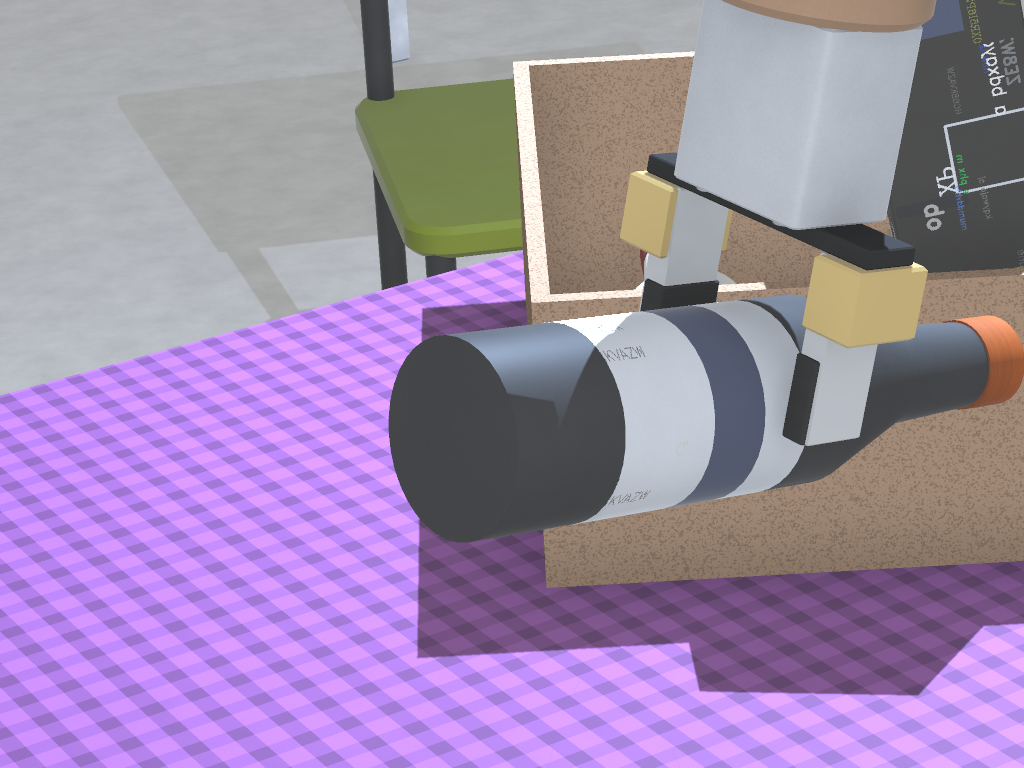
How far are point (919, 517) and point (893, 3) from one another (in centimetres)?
33.8

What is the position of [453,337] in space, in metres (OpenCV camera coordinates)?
(-0.017, -0.013, 0.838)

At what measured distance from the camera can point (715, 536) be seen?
3.737ft

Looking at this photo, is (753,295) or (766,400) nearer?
(766,400)

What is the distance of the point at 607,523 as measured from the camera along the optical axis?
113.6cm

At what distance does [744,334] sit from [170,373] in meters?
0.53

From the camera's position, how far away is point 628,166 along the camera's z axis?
138.7cm

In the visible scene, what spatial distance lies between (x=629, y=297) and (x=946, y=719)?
19.6 cm

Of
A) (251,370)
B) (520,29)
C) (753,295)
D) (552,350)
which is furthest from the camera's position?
(520,29)

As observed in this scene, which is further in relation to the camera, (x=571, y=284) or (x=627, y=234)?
(x=571, y=284)

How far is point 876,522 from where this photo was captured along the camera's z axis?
3.734 ft

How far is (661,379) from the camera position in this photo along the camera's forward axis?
85.7 cm

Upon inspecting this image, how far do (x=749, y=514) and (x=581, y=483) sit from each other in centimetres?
30.5

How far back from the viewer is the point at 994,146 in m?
1.11

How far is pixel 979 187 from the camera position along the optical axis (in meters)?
1.11

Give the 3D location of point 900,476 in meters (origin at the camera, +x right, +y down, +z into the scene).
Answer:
(0.149, 0.036, 1.130)

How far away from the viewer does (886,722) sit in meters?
1.04
